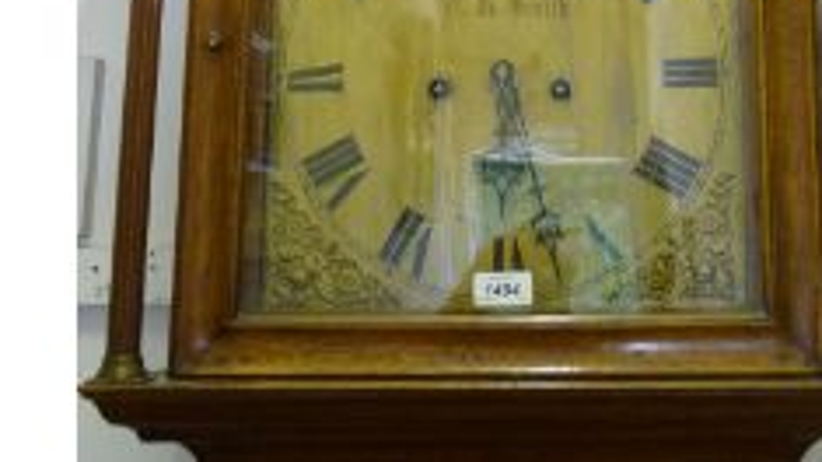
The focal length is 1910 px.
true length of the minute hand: 0.15 m
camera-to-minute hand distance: 1.23 m
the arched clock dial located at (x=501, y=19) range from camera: 1.24 m
